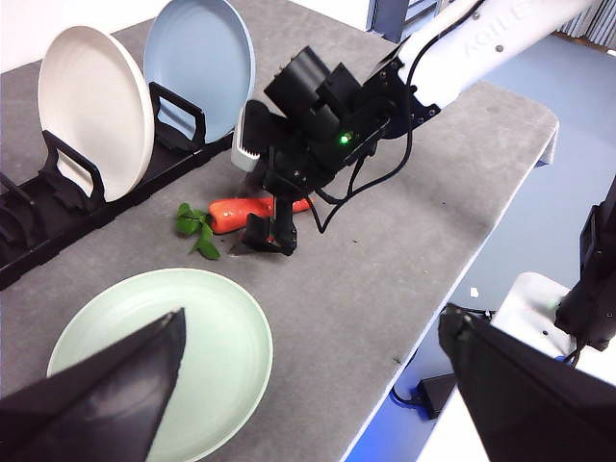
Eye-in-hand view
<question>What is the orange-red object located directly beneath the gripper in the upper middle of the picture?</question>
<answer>A carrot</answer>
<question>What's the camera's distance to the spot at pixel (184, 257)? (in inches) Just the number.</question>
<answer>20.5</answer>
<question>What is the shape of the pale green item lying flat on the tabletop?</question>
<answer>Round</answer>
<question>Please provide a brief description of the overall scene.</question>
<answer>A robot arm with a black gripper reaches over a dark grey tabletop towards a carrot with green leaves. A black rack on the left holds a cream plate and a light blue plate, while a pale green plate lies flat on the table. Dark gripper fingers are visible at the lower edge of the view.</answer>
<question>Determine the distance from the spot at pixel (320, 110) to the blue plate near (197, 59). (in inches) Just the number.</question>
<answer>12.3</answer>
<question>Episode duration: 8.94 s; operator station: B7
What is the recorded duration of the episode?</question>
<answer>8.94 s</answer>
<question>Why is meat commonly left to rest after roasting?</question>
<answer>Resting allows the meat to retain more of its juices when it is carved.</answer>
